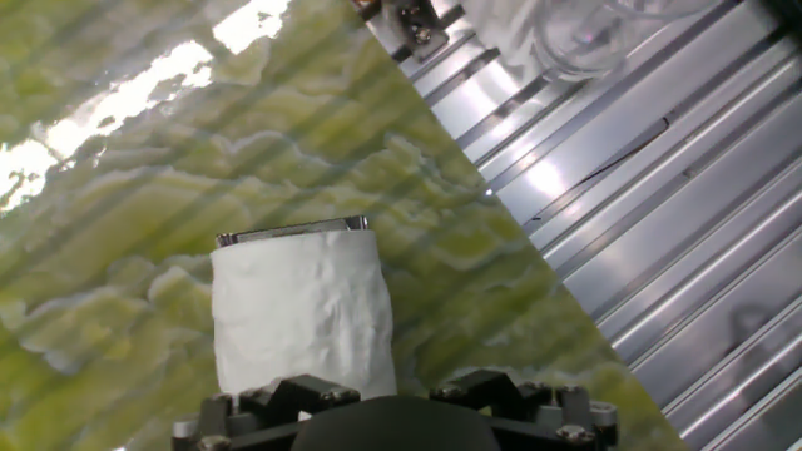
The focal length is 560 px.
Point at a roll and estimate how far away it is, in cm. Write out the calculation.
Pixel: (301, 318)
Edge pixels: (213, 316), (390, 305)
Apparent span = sqrt((390 - 213)^2 + (316 - 305)^2) = 177 px
Physical span ≈ 9.6 cm
Depth = focal length * physical span / apparent span = 560 * 9.6 / 177 = 30.4 cm
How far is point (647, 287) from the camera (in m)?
0.408
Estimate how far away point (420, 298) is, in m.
0.403
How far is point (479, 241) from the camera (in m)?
0.407
